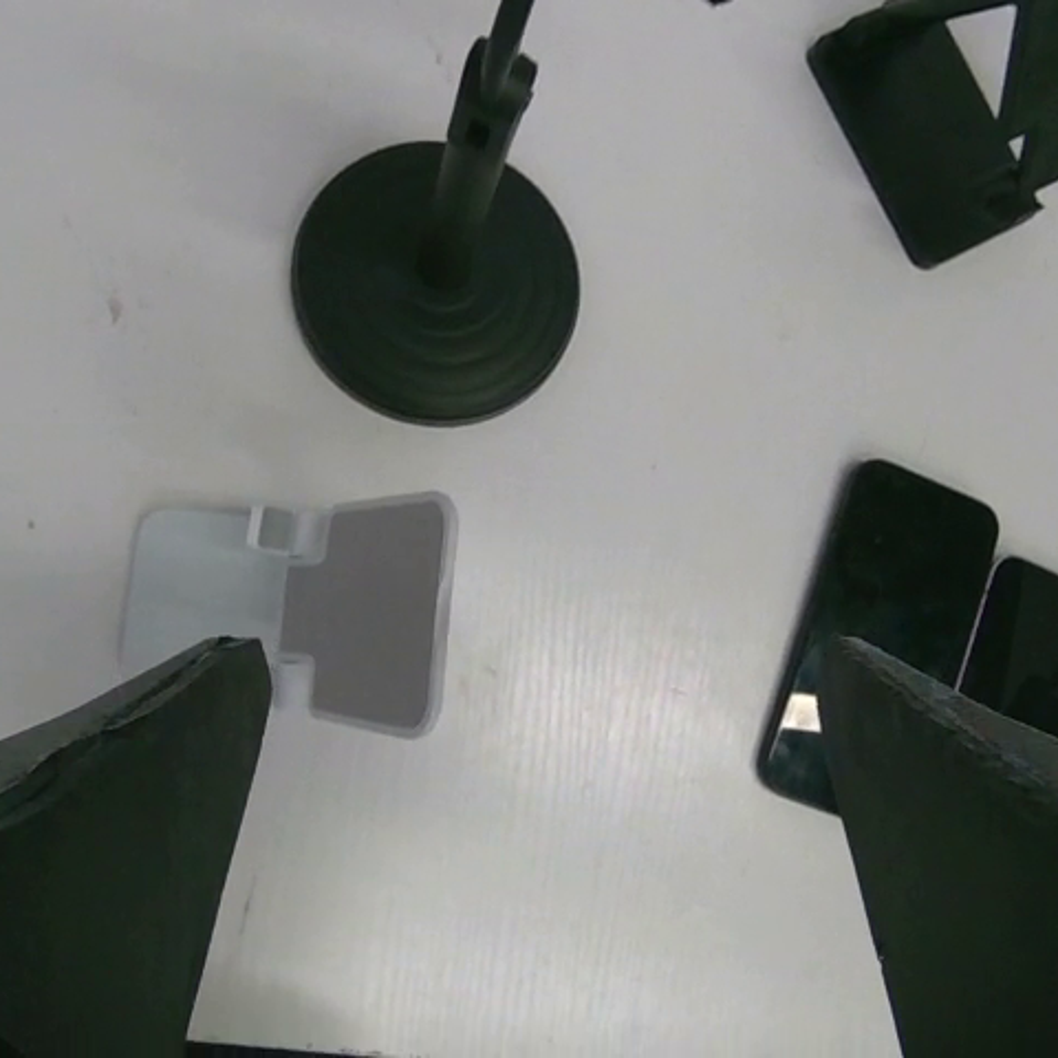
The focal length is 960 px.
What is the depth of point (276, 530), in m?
0.333
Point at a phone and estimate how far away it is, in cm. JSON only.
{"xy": [895, 594], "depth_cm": 40.8}
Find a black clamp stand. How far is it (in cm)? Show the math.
Location: (435, 281)
Endpoints: (296, 244), (548, 201)
Size in the image = sqrt((548 - 296)**2 + (244 - 201)**2) = 256 px
Real size ~ 10.3 cm
Depth = focal length * real size / size in the image = 960 * 10.3 / 256 = 38.6 cm
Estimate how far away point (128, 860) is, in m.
0.102
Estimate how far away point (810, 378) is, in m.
0.416
